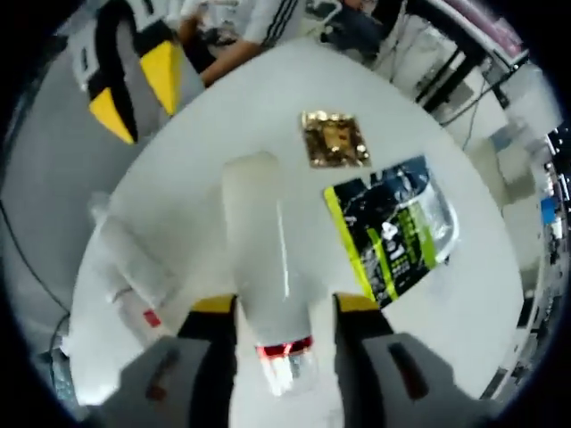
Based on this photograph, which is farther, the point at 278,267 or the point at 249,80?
the point at 249,80

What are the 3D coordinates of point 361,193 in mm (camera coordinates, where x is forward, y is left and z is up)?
(153, -66, 17)

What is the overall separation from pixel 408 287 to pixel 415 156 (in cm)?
14.6

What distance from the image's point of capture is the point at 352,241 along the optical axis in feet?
0.471

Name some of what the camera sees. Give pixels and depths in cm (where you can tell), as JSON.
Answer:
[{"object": "clear bottle", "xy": [134, 267]}, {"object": "green sachet", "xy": [393, 227], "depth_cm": 14.9}, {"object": "white bottle", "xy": [259, 232]}]

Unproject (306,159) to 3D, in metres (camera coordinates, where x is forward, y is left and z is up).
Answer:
(0.157, -0.018, 0.046)

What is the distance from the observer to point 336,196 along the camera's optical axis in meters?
0.151

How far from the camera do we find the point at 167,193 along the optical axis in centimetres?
13.8

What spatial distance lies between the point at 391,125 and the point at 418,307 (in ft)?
0.674

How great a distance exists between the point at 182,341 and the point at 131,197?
0.152 metres

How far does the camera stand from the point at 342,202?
0.150m

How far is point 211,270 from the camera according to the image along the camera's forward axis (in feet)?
0.424

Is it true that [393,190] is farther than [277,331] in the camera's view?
Yes

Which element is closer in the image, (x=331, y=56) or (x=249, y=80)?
(x=249, y=80)

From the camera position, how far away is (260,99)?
0.169 m

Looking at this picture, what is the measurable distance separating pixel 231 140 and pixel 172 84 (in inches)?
3.24

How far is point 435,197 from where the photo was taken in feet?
0.530

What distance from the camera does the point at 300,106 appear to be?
17.0cm
